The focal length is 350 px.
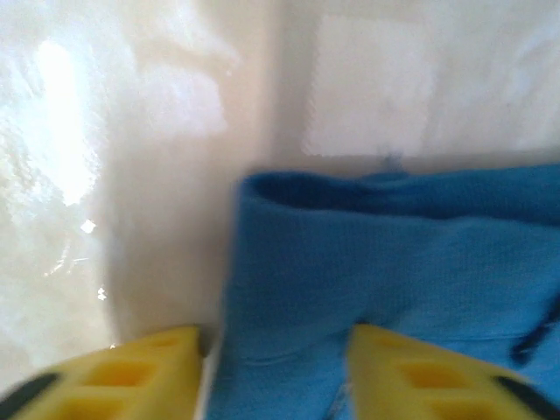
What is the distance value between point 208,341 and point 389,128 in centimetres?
6.7

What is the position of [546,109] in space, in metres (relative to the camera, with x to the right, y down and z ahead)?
(0.062, -0.024, 0.078)

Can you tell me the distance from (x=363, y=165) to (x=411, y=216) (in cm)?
1.6

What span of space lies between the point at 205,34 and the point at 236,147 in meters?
0.021

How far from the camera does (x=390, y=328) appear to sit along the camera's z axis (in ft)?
0.293

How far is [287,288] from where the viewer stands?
76 mm

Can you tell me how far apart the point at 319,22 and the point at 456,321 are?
0.082 meters

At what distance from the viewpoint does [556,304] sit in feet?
0.332

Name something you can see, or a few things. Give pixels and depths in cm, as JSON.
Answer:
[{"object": "long pants", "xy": [393, 262], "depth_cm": 8.1}]

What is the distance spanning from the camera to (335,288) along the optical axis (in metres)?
0.078

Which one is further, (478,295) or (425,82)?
(478,295)

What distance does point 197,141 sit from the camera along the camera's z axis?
6.8cm

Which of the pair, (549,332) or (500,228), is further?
(549,332)

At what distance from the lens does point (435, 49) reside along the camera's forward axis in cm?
6.8

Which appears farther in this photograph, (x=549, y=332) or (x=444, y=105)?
(x=549, y=332)

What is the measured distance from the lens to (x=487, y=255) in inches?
3.37

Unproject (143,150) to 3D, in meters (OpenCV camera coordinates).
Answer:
(-0.025, -0.012, 0.067)

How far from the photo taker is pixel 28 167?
0.212 feet
